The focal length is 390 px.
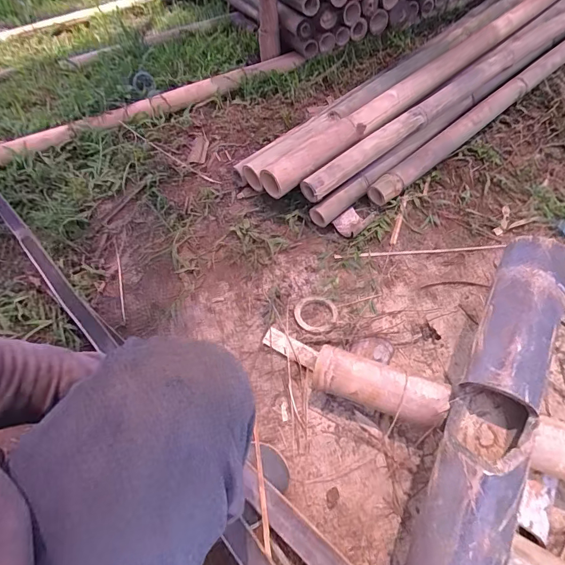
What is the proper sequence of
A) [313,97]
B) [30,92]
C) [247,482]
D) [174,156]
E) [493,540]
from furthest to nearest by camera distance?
[30,92] → [313,97] → [174,156] → [247,482] → [493,540]

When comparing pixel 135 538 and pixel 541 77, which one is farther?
pixel 541 77

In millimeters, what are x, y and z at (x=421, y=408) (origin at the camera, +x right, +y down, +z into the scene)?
(201, 179, 566)

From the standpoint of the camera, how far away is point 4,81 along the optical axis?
1.40m

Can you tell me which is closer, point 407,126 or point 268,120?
point 407,126

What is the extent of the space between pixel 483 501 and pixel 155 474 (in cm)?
36.1

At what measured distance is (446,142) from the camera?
3.200 feet

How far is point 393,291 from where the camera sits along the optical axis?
2.613 ft

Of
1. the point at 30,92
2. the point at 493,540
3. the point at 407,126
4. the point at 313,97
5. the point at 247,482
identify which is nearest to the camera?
the point at 493,540

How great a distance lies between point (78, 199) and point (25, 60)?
0.98 metres

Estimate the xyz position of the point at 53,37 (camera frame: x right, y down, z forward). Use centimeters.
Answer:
(-105.3, -113.6, 172.7)

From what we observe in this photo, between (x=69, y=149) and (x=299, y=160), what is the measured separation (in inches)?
27.12

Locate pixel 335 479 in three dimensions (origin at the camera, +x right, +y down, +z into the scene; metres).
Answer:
(0.084, 0.299, 0.624)

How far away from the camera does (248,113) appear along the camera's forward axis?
45.99 inches

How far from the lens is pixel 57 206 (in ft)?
3.21

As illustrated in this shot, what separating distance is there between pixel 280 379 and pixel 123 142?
2.668 feet

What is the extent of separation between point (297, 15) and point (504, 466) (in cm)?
134.2

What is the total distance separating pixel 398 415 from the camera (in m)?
0.58

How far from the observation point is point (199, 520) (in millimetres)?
298

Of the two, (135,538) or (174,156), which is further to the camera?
(174,156)

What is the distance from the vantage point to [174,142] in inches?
43.21

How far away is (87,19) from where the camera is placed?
66.29 inches

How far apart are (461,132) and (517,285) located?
0.61 metres
